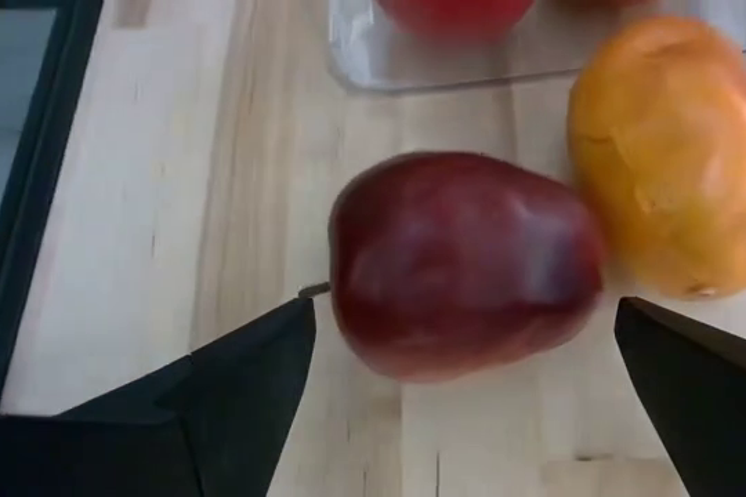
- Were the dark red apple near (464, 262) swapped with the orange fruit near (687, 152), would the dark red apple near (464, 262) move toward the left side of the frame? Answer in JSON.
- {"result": "no"}
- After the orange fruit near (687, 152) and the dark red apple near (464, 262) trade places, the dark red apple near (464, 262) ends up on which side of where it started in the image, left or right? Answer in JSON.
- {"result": "right"}
